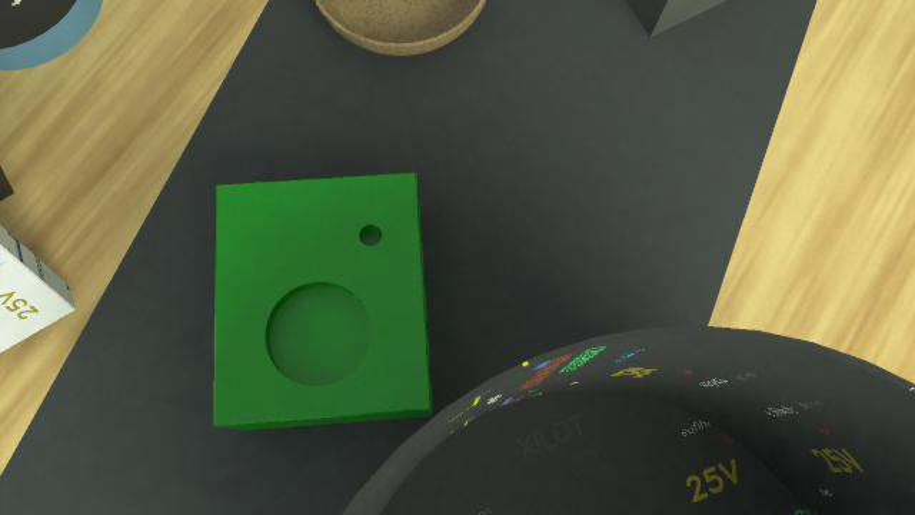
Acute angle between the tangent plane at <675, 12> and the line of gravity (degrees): 0 degrees
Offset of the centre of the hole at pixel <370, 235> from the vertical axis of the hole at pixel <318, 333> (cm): 4 cm
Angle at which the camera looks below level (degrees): 75 degrees
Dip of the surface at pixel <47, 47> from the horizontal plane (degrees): 90 degrees
